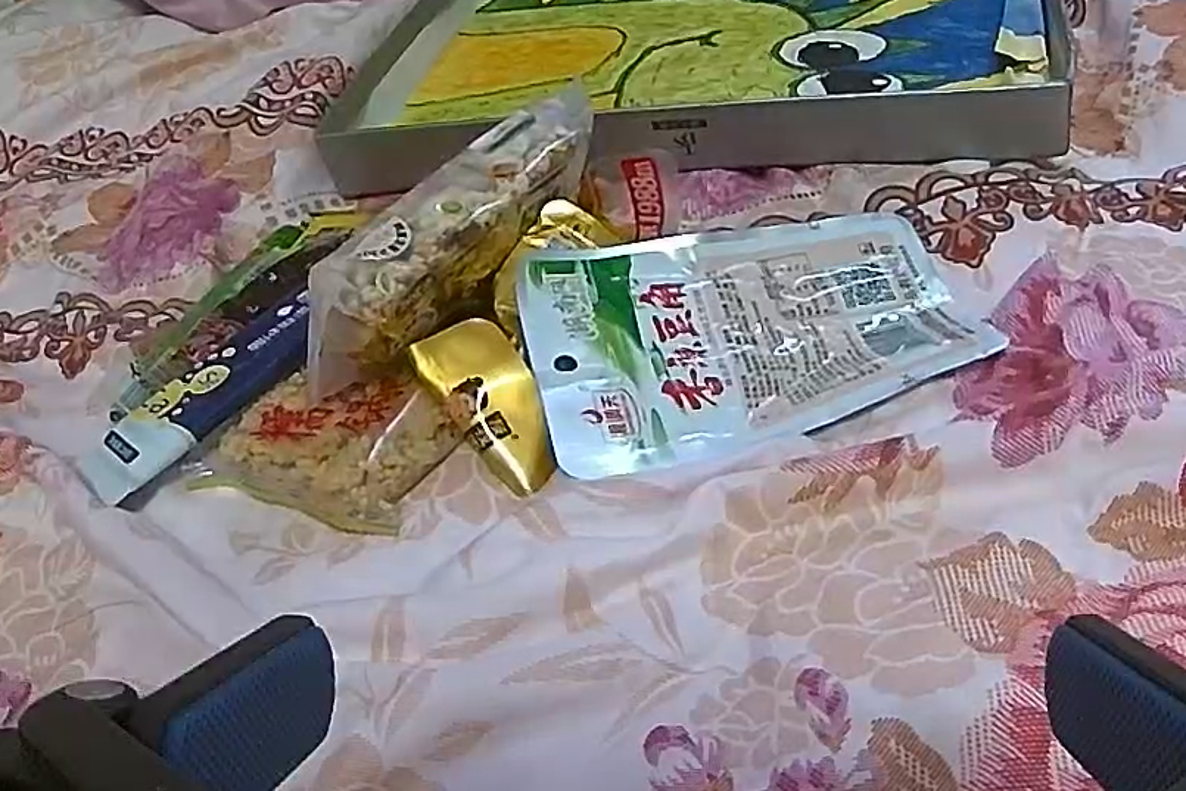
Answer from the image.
Judging by the image, how wide do you think the gold packet at [467, 364] is, in centimetres? Digits only. 3.0
How far is the gold packet at [467, 364] from me, looking through this camera, in centimetres? Digits only. 35.9
Okay, and how long is the gold packet at [467, 364], in centimetres? Digits only. 6.1
